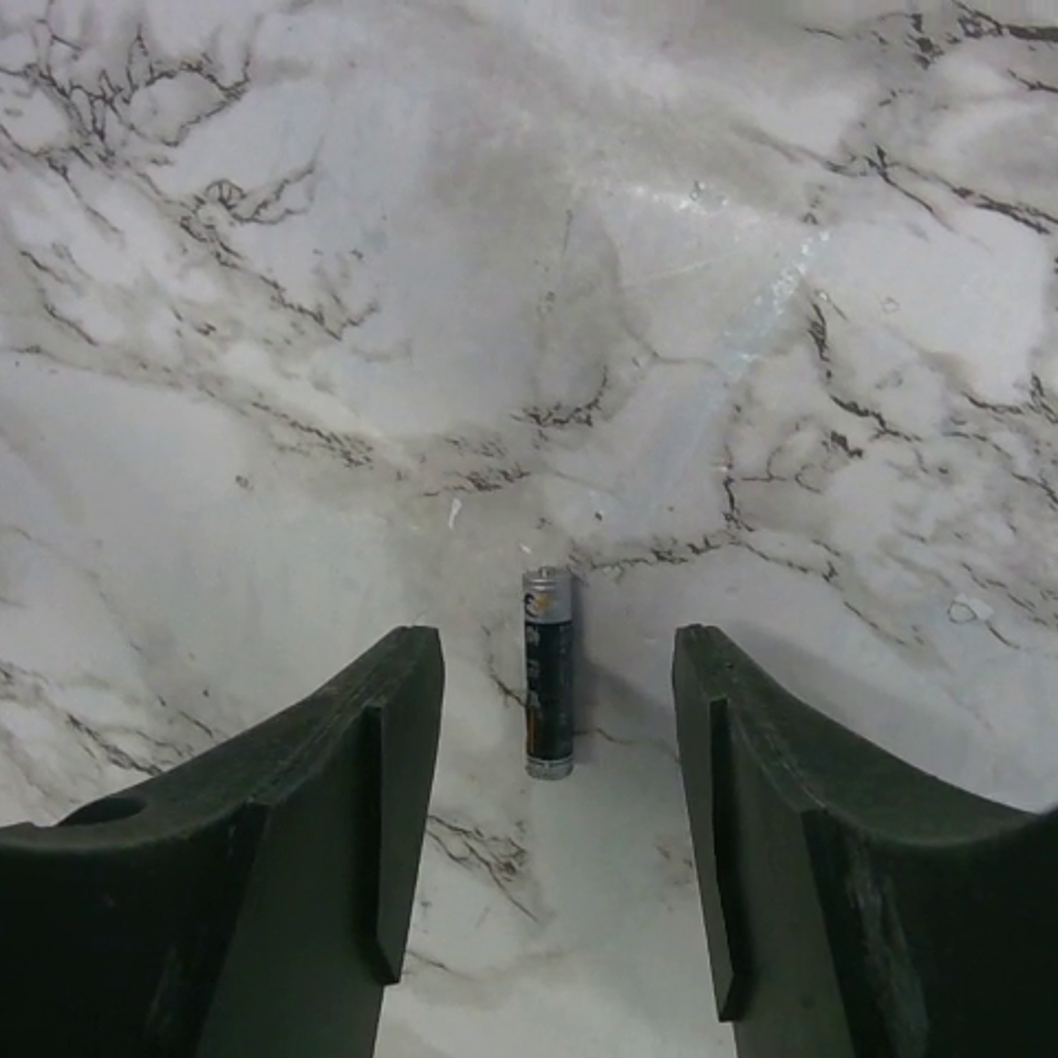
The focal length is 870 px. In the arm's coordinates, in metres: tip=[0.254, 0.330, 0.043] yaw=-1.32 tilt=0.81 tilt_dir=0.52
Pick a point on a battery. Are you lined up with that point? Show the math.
Battery: pixel (545, 585)
Where the gripper would land if lowered straight down: (601, 617)
Offset right in the image ≈ -0.011 m
Offset up in the image ≈ 0.007 m
Image right, in the arm's axes = (cos(yaw), sin(yaw)) = (cos(-1.32), sin(-1.32)) = (0.248, -0.969)
Image up, in the arm's axes = (-sin(yaw), cos(yaw)) = (0.969, 0.248)
Move = offset right * image right + offset up * image up = -0.011 * (0.248, -0.969) + 0.007 * (0.969, 0.248) = (0.004, 0.012) m
Target = tip + move = (0.254, 0.330) + (0.004, 0.012) = (0.258, 0.342) m
Length of the move = sqrt(0.004^2 + 0.012^2) = 0.013 m
Lined up (within 0.02 m)? 0.013 < 0.02, so yes
